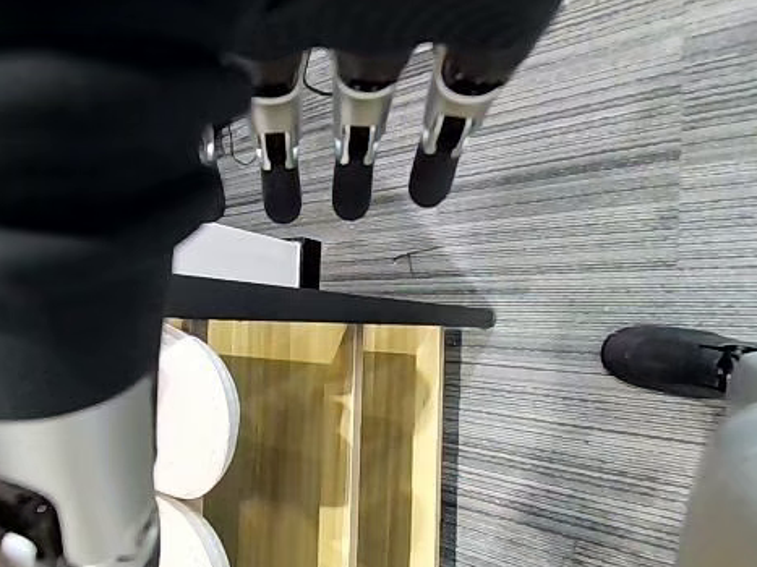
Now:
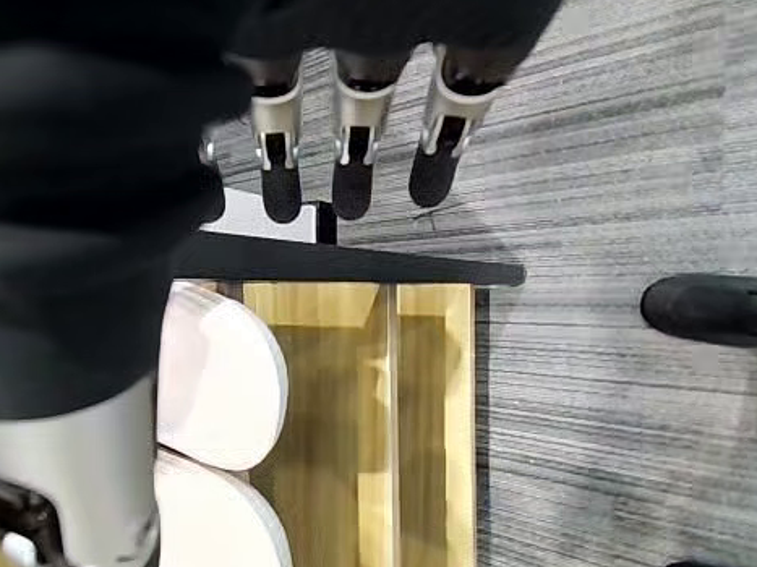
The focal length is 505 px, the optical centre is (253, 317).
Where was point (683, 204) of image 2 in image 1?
[641, 260]
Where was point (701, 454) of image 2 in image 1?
[657, 501]
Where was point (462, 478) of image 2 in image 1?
[427, 516]
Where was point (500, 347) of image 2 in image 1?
[470, 387]
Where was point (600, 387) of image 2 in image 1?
[563, 431]
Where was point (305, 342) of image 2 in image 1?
[275, 376]
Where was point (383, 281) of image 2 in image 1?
[344, 322]
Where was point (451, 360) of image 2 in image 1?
[420, 398]
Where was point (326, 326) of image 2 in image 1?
[296, 361]
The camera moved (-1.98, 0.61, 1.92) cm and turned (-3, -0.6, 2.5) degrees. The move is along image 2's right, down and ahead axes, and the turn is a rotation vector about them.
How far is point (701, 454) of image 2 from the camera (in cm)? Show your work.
Match in image 1: (657, 501)
Lens distortion: small
Without the rotation = (657, 501) rotated by (3, 0.6, -2.5) degrees = (666, 455)
Parallax in x = 666 − 701 = -35 px
Pixels from centre = 666 − 253 = 413 px
Depth = (focal length × move right − pixels from centre × move ahead) / parallax = (505 × (-1.98) − 413 × 1.92) / (-35) = (-999.9 − 792.96) / (-35) = -1792.86 / (-35) = 51.2 cm
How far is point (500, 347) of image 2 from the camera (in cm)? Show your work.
Match in image 1: (470, 387)
Lens distortion: small
Without the rotation = (470, 387) rotated by (3, 0.6, -2.5) degrees = (477, 351)
Parallax in x = 477 − 500 = -23 px
Pixels from centre = 477 − 253 = 224 px
Depth = (focal length × move right − pixels from centre × move ahead) / parallax = (505 × (-1.98) − 224 × 1.92) / (-23) = (-999.9 − 430.08) / (-23) = -1429.98 / (-23) = 62.2 cm
